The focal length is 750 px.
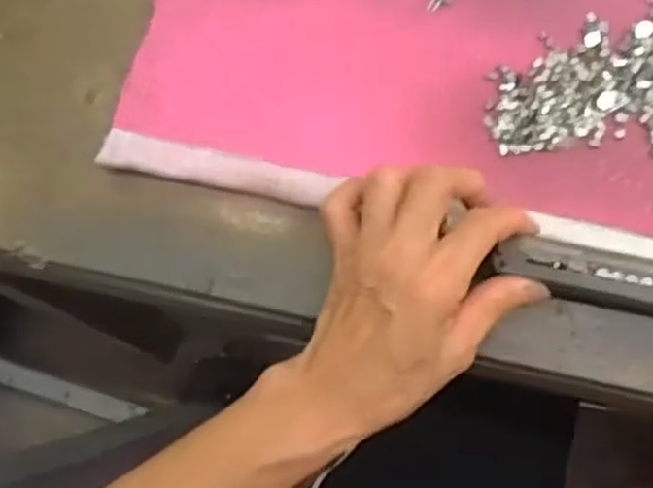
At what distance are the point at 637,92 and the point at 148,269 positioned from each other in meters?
0.278

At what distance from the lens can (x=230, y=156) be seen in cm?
40.4

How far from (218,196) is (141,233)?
0.045 m

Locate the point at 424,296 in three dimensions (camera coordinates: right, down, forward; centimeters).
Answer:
(4.3, 2.3, 32.9)

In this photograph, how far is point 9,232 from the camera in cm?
40.1

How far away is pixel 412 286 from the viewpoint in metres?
0.330

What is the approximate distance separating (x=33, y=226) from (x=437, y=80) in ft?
0.758

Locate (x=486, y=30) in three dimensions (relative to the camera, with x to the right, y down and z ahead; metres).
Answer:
(0.090, -0.121, 0.419)

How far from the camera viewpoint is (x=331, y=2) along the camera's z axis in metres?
0.433

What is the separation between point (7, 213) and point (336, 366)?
195 millimetres

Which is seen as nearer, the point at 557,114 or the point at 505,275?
the point at 505,275

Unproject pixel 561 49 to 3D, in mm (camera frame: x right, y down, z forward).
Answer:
(131, -108, 411)

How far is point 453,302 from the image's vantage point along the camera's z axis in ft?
1.109

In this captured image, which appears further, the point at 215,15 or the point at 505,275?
the point at 215,15

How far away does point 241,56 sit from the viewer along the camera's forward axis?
1.408 ft

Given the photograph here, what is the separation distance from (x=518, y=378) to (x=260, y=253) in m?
0.156

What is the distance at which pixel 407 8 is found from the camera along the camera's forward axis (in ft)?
1.394

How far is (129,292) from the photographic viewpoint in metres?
0.408

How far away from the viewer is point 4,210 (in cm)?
40.4

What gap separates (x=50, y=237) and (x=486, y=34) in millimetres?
262
